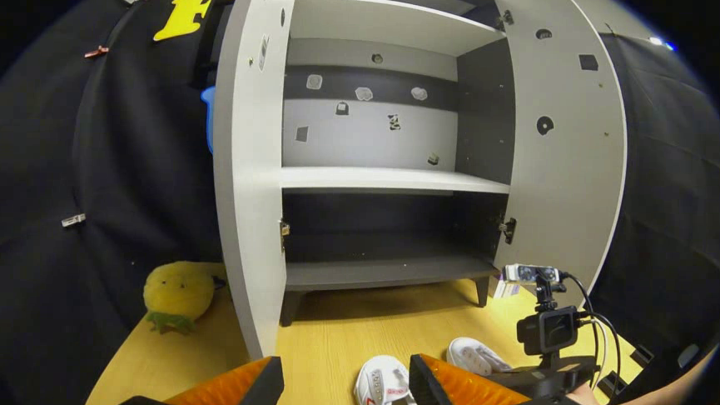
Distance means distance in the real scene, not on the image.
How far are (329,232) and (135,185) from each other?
2.217 ft

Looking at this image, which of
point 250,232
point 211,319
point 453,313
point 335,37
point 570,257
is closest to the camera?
point 250,232

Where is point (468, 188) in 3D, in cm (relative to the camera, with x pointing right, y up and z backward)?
(20.4, 3.4, -47.3)

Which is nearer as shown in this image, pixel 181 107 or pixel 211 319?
pixel 211 319

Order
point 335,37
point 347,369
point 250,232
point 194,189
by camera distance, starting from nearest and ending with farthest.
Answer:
point 250,232 < point 347,369 < point 335,37 < point 194,189

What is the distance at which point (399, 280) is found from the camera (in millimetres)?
466

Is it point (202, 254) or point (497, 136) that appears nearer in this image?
point (497, 136)

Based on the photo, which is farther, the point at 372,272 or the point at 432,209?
the point at 432,209

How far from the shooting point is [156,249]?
0.700 metres

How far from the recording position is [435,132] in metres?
0.730

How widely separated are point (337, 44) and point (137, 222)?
88.6cm

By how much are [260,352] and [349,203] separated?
1.763 ft

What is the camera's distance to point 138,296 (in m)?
0.684

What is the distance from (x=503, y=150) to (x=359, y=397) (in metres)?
0.605

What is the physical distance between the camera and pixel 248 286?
0.199m

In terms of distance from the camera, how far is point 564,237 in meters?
0.342

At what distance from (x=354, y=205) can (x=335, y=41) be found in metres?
0.539

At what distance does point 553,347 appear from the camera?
18.5 cm

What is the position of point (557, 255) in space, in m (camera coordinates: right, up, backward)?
(0.338, -0.087, -0.354)

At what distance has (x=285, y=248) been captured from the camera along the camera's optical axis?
0.582 metres

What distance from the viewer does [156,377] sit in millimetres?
250

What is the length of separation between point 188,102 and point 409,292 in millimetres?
894

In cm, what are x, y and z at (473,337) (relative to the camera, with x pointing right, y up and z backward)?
(23.7, -29.9, -44.0)
